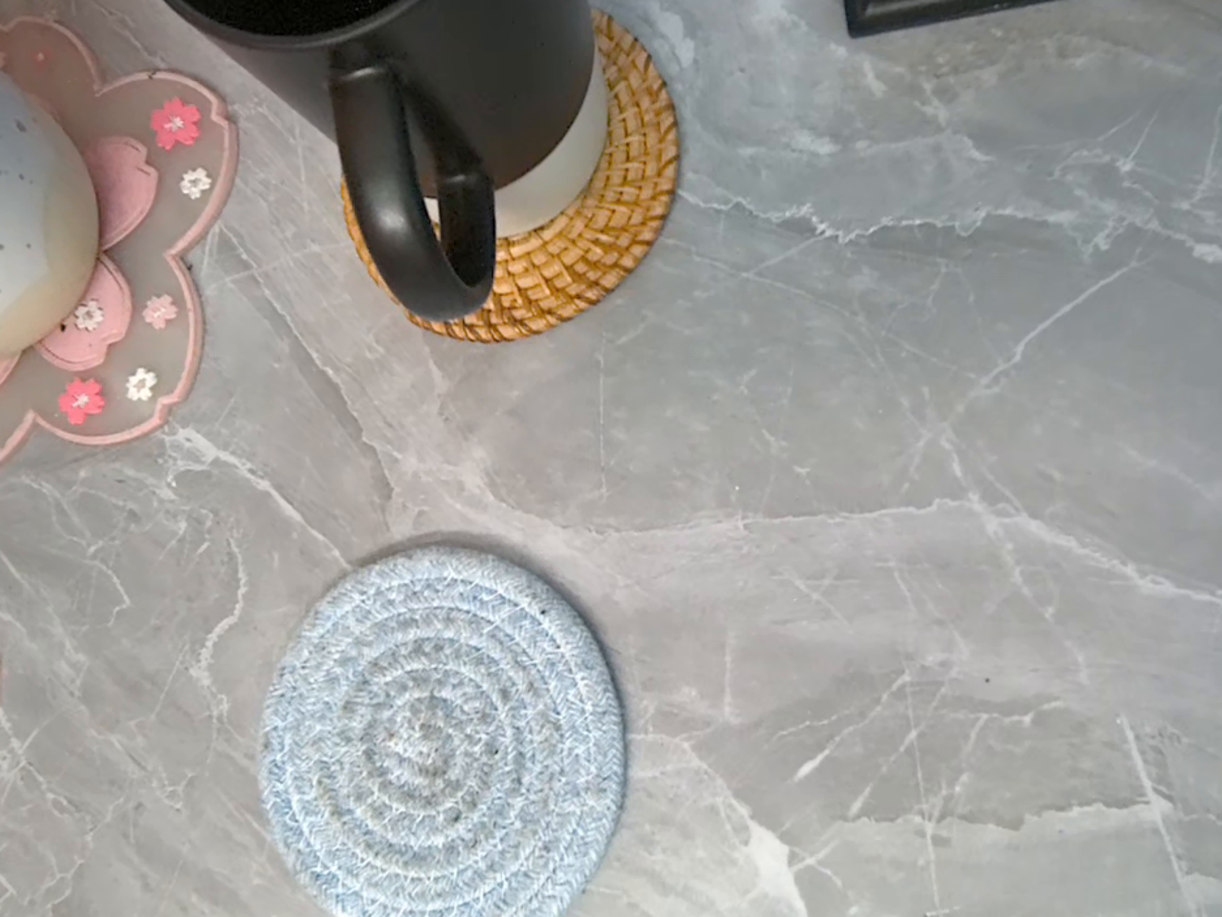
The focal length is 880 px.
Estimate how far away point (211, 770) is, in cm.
26.2
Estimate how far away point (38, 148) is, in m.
0.258
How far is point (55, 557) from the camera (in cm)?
27.9
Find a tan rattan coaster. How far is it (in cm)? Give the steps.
Position in the image: (561, 268)
Endpoints: (495, 340), (658, 71)
Apparent span = √((658 - 495)² + (340 - 71)²) = 315 px
Real span ≈ 9.1 cm
Depth = focal length · real span / apparent span = 880 · 9.1 / 315 = 25.4 cm
